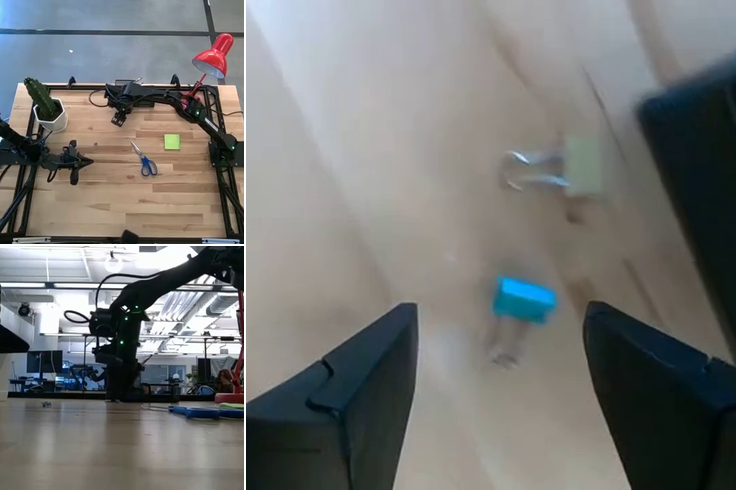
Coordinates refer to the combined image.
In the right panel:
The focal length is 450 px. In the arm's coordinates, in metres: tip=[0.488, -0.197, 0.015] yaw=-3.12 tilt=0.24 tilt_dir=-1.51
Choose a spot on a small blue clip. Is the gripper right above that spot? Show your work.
Small blue clip: pixel (522, 300)
Going straight down, the gripper lands at: (505, 311)
Error right in the image ≈ 0.004 m
Error up in the image ≈ 0.003 m
Image right, in the arm's axes = (cos(yaw), sin(yaw)) = (cos(-3.12), sin(-3.12)) = (-1.000, -0.022)
Image up, in the arm's axes = (-sin(yaw), cos(yaw)) = (0.022, -1.000)
Move = error right * image right + error up * image up = 0.004 * (-1.000, -0.022) + 0.003 * (0.022, -1.000) = (-0.004, -0.003) m
Goal = tip + move = (0.488, -0.197) + (-0.004, -0.003) = (0.484, -0.200) m
Length of the move = sqrt((-0.004)^2 + (-0.003)^2) = 0.005 m
Lined up (within 0.02 m)? 0.005 < 0.02, so yes
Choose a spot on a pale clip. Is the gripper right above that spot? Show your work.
Pale clip: pixel (563, 165)
Going straight down, the gripper lands at: (505, 311)
Error right in the image ≈ 0.015 m
Error up in the image ≈ 0.039 m
Image right, in the arm's axes = (cos(yaw), sin(yaw)) = (cos(-3.12), sin(-3.12)) = (-1.000, -0.022)
Image up, in the arm's axes = (-sin(yaw), cos(yaw)) = (0.022, -1.000)
Move = error right * image right + error up * image up = 0.015 * (-1.000, -0.022) + 0.039 * (0.022, -1.000) = (-0.014, -0.039) m
Goal = tip + move = (0.488, -0.197) + (-0.014, -0.039) = (0.474, -0.236) m
Length of the move = sqrt((-0.014)^2 + (-0.039)^2) = 0.041 m
Lined up (within 0.02 m)? 0.041 >= 0.02, so no
